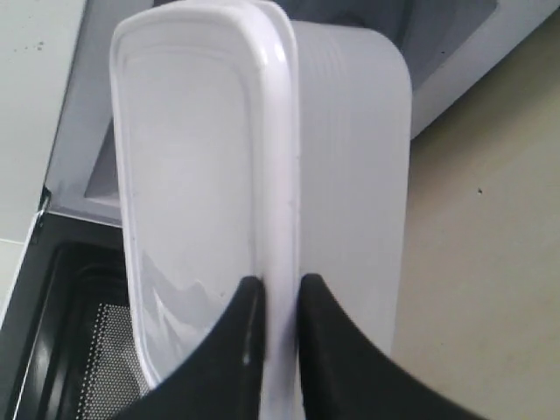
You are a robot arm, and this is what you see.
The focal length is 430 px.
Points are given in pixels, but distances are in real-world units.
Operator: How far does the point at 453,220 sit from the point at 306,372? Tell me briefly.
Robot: Close to 9.7 in.
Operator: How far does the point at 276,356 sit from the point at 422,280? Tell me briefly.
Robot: Close to 9.4 in.
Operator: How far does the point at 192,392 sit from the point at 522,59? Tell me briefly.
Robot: Close to 12.3 in.
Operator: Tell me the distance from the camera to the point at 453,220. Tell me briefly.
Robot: Its depth is about 12.3 in.
